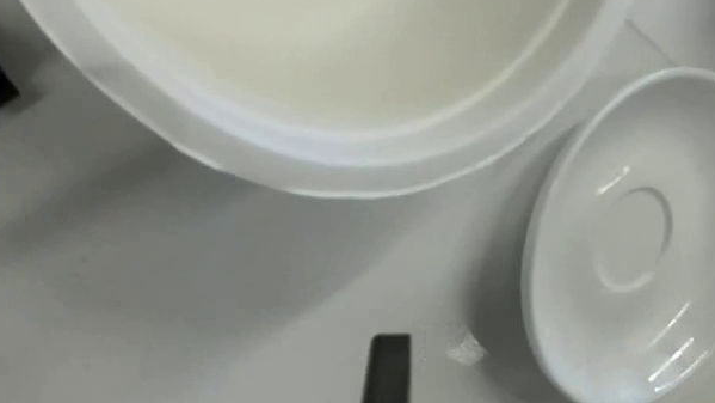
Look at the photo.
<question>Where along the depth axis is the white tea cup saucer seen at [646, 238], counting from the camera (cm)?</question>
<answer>29.9 centimetres</answer>
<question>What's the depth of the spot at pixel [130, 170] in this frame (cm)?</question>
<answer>21.0 centimetres</answer>
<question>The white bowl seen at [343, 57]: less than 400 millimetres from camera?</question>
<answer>Yes</answer>
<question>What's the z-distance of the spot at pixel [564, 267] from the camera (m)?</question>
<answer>0.278 metres</answer>
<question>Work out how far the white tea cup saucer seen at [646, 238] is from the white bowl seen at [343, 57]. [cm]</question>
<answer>14.3 centimetres</answer>
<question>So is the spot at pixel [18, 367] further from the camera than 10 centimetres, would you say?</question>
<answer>Yes</answer>
